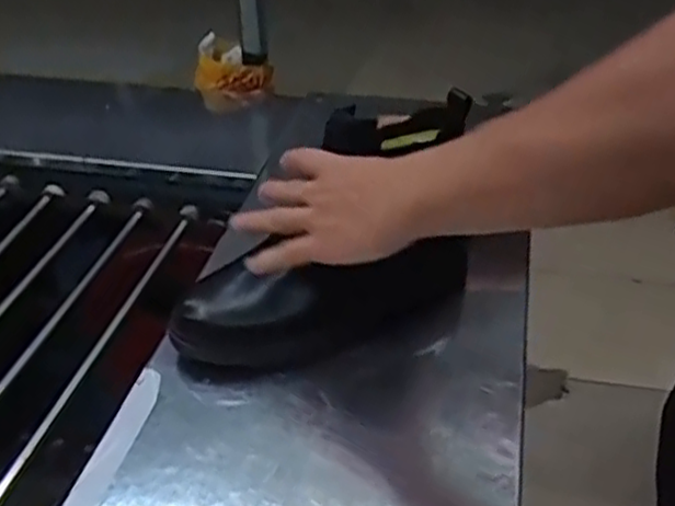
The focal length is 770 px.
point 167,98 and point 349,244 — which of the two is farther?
point 167,98

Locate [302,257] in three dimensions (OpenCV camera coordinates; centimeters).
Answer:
(-2.5, 0.4, 56.0)

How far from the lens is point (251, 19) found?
1.046m

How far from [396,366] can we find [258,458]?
127 mm

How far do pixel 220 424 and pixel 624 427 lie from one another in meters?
1.298

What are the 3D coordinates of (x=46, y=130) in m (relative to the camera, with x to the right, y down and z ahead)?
(-0.397, -0.167, 1.061)

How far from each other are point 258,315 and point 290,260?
0.228 feet

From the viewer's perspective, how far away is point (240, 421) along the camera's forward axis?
582mm

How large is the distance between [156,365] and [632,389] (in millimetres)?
1266

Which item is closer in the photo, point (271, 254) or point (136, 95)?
point (271, 254)

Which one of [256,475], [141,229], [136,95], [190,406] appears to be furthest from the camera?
[136,95]

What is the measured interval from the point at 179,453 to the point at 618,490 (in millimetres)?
1376

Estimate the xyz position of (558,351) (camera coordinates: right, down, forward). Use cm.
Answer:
(45.3, 20.1, 157.8)

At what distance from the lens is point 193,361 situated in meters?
0.622

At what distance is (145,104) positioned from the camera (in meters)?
1.031

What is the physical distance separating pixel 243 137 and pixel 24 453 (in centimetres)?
65.0

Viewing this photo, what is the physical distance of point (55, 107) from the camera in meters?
1.064

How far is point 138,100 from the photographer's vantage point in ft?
3.382

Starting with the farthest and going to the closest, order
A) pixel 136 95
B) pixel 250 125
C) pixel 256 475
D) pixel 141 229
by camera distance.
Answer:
pixel 250 125 → pixel 136 95 → pixel 141 229 → pixel 256 475

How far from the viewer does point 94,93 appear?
104.2cm

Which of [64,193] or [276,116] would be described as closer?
[64,193]

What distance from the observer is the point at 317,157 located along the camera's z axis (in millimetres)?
580

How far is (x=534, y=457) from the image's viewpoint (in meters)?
1.640
